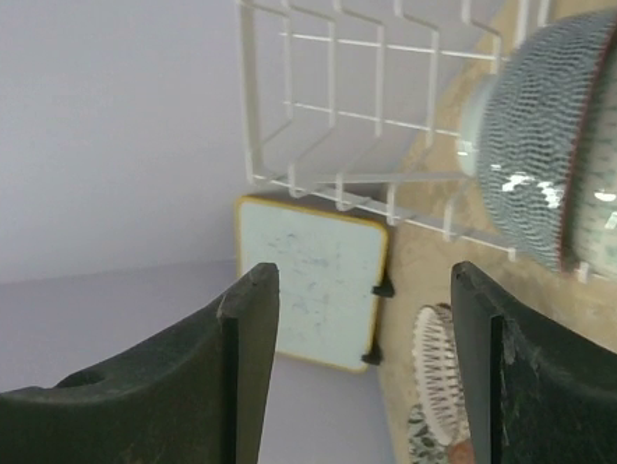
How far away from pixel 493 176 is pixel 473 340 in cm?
11.3

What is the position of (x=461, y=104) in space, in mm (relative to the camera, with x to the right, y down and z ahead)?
(144, -120, 501)

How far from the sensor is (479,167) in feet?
0.729

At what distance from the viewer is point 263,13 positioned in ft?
1.357

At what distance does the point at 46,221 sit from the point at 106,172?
0.490 ft

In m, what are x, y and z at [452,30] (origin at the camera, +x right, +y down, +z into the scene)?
(0.123, -0.172, 0.450)

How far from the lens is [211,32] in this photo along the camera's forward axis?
1.409 ft

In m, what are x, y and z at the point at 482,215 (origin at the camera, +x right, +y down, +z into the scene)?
(0.158, -0.015, 0.485)

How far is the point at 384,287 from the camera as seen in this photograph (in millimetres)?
763

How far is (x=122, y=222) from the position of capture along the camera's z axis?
76.3cm

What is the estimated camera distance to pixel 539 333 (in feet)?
0.296

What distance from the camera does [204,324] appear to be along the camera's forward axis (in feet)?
0.334

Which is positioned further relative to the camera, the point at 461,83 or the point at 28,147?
the point at 28,147

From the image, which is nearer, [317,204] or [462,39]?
[462,39]

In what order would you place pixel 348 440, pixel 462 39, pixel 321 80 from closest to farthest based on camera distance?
pixel 462 39
pixel 321 80
pixel 348 440

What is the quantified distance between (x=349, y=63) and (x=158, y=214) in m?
0.382

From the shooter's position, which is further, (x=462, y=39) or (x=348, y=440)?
(x=348, y=440)

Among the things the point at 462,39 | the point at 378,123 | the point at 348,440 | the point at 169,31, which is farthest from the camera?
the point at 348,440

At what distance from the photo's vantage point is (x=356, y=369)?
0.891 meters

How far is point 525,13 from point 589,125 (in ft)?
0.721

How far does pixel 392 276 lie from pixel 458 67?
33.5 cm

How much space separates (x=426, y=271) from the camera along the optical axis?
63.4 cm

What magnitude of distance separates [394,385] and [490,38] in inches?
21.40
